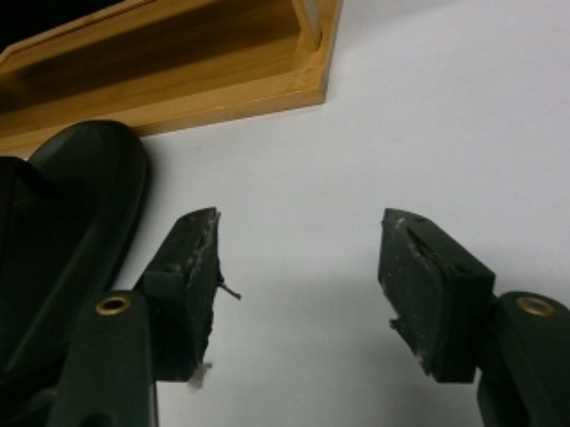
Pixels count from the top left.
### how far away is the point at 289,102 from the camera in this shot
Depth: 20.4 centimetres.

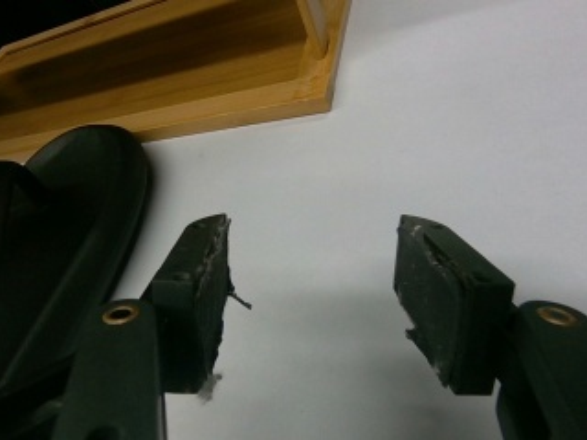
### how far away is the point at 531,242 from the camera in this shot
Depth: 13.1 centimetres.

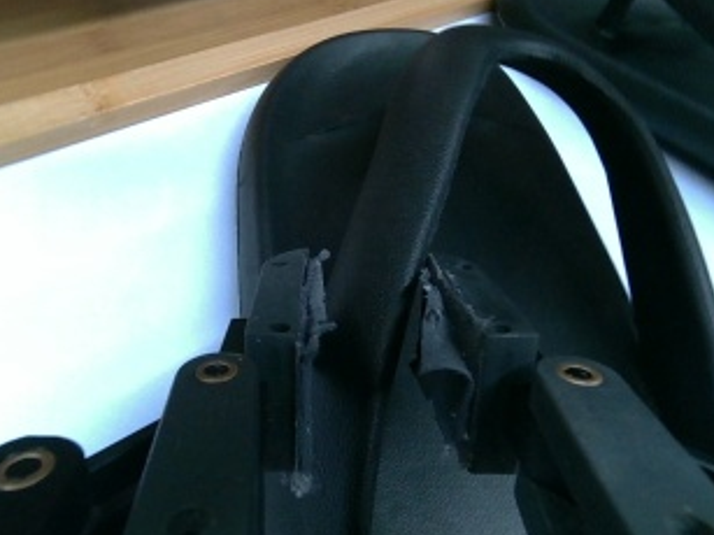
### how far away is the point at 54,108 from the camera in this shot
Depth: 17.7 centimetres.

